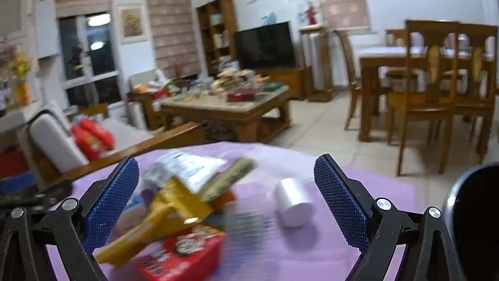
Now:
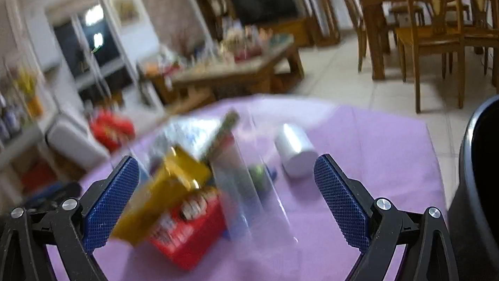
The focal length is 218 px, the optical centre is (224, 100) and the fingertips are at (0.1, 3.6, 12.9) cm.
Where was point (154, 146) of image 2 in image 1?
[149, 171]
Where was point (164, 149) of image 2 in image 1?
[160, 176]
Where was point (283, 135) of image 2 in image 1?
[282, 187]
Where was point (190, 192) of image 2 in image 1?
[186, 226]
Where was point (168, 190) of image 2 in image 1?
[163, 219]
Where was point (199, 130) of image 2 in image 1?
[199, 166]
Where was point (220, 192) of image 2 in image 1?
[218, 231]
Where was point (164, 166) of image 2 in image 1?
[160, 193]
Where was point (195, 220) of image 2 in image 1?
[190, 255]
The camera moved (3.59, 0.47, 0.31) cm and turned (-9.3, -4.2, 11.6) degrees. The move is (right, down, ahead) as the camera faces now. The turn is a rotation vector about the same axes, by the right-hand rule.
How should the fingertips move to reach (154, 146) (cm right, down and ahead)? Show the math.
In image 1: (149, 171)
Lens distortion: small
With the camera's turn undone = (149, 171) rotated by (9.3, 4.2, -11.6) degrees = (180, 144)
Shift in x = 180 - 154 = 26 px
Pixels from centre = 180 - 224 = -44 px
Depth = (focal length · move right - pixels from centre · move ahead) / shift = (218 · 3.59 - (-44) · 0.31) / 26 = (782.62 - (-13.64)) / 26 = 796.26 / 26 = 30.6 cm
Right of the camera ≈ -10.4 cm
Down from the camera ≈ 6.8 cm
From the fingertips = (right, down, depth) - fingertips = (-10.4, 6.8, 30.6) - (0.1, 3.6, 12.9) = (-10.5, 3.2, 17.7) cm
Is that point where the fingertips would close? no
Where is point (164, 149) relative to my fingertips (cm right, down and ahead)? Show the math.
In image 1: (160, 176)
Lens distortion: small
With the camera's turn undone = (160, 176) rotated by (9.3, 4.2, -11.6) degrees = (191, 146)
Shift in x = 191 - 164 = 27 px
Pixels from centre = 191 - 224 = -33 px
Depth = (focal length · move right - pixels from centre · move ahead) / shift = (218 · 3.59 - (-33) · 0.31) / 27 = (782.62 - (-10.23)) / 27 = 792.85 / 27 = 29.4 cm
Right of the camera ≈ -8.5 cm
Down from the camera ≈ 6.9 cm
From the fingertips = (right, down, depth) - fingertips = (-8.5, 6.9, 29.4) - (0.1, 3.6, 12.9) = (-8.6, 3.3, 16.5) cm
Is that point where the fingertips would close? no
